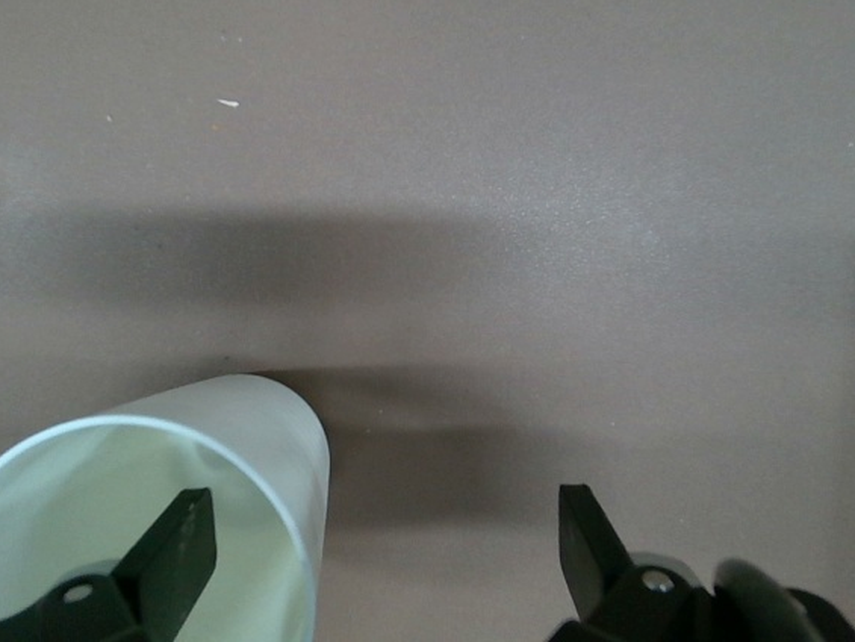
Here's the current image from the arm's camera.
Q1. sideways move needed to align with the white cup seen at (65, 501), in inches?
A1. left: 3

